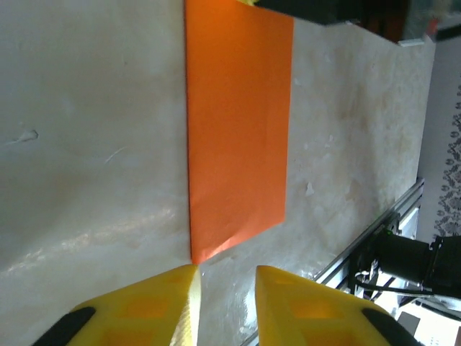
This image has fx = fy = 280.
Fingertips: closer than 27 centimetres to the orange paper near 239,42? Yep
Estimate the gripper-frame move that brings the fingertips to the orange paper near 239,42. Right: 0.6 centimetres, then up: 6.9 centimetres, then forward: 11.5 centimetres
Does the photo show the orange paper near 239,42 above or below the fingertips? Above
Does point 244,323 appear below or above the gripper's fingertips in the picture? Below
